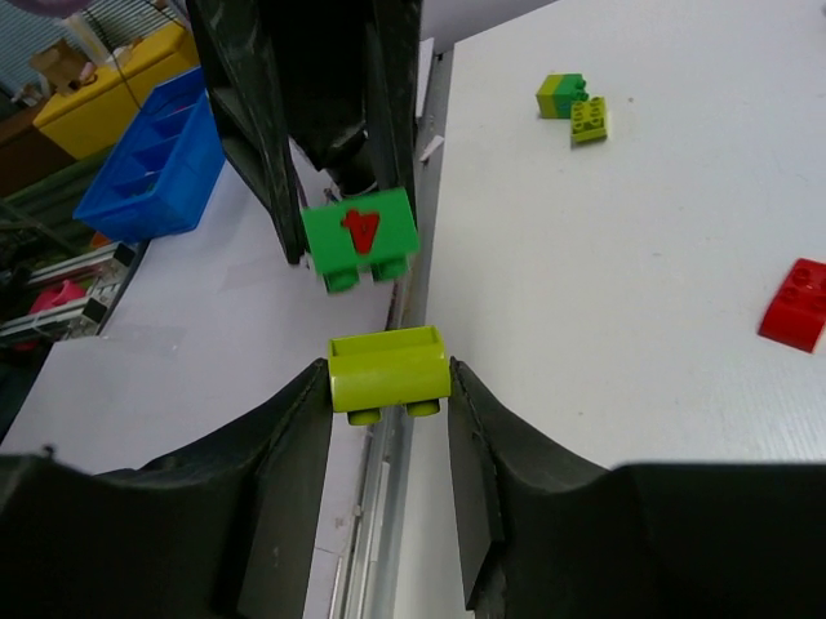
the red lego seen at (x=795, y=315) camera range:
31 centimeters.
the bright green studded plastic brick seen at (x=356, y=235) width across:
4 centimeters.
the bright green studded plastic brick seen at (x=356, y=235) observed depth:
17 centimeters.
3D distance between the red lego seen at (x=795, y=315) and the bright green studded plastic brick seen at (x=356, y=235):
30 centimeters.
